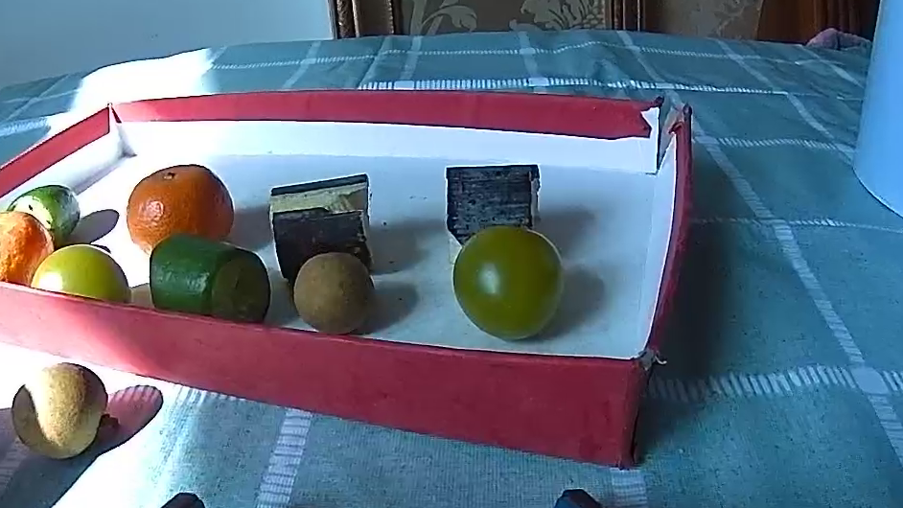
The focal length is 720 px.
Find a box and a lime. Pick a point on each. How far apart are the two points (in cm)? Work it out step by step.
Box: at (567, 390), depth ≈ 16.3 cm
Lime: at (508, 273), depth ≈ 20.7 cm
Offset in the image plane ≈ 3.1 cm
Depth offset = 20.7 - 16.3 = 4.4 cm
Distance = √(offset in the image plane² + depth offset²) = √(3.1² + 4.4²) = 5.4 cm
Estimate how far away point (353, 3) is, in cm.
79.3
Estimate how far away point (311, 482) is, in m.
0.185
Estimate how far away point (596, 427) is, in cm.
16.7
